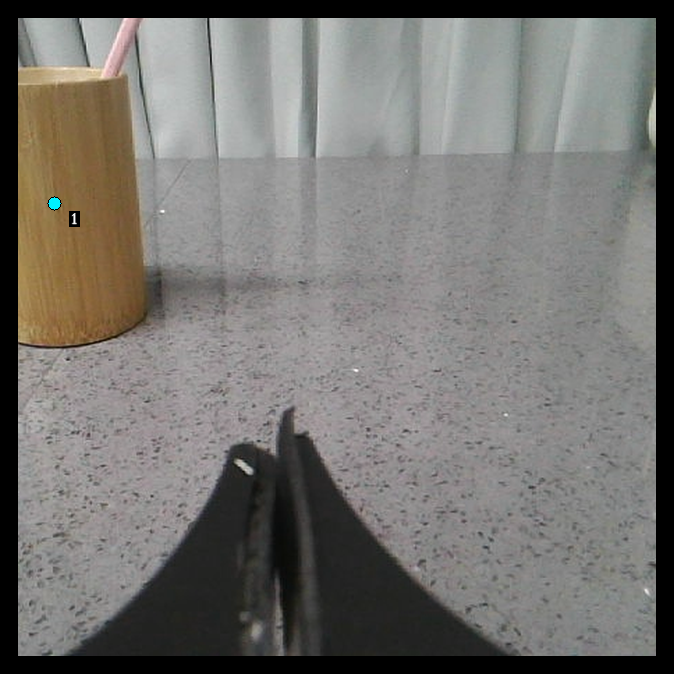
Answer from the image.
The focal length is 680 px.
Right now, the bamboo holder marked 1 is 245 mm from the gripper tips.
